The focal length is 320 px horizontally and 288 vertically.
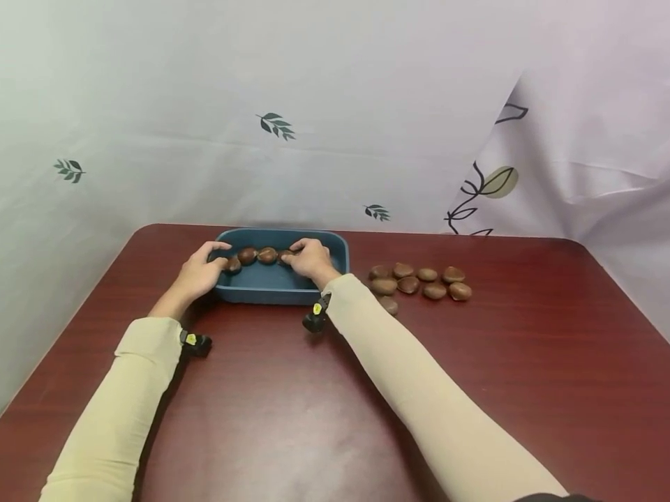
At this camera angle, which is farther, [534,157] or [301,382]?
[534,157]

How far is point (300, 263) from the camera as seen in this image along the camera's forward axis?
1.732ft

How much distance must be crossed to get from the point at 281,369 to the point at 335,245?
26.4 centimetres

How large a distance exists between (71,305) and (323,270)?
0.393 meters

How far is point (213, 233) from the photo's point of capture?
2.307 ft

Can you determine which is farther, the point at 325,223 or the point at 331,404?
the point at 325,223

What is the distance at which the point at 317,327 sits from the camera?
1.565 feet

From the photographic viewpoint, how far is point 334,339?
520 mm

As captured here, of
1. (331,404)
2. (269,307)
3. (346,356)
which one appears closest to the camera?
(331,404)

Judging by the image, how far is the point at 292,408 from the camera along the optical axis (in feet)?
1.426

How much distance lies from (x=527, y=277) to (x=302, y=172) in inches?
19.91

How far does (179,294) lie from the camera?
18.13 inches

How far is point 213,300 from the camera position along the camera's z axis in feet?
1.809

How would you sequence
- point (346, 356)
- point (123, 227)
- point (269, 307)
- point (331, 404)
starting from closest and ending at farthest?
point (331, 404) < point (346, 356) < point (269, 307) < point (123, 227)

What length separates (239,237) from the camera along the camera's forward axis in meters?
0.610

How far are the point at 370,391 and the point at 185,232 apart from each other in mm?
516

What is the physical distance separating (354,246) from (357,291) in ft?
0.936

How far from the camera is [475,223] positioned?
2.352 feet

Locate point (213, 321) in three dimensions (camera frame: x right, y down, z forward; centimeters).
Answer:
(-20.0, 12.8, 52.9)

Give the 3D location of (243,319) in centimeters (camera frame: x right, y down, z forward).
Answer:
(-15.3, 12.7, 53.6)

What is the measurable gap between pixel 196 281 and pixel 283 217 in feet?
0.830

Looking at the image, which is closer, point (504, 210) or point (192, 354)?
point (192, 354)

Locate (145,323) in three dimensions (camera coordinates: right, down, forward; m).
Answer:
(-0.252, 0.106, 0.427)
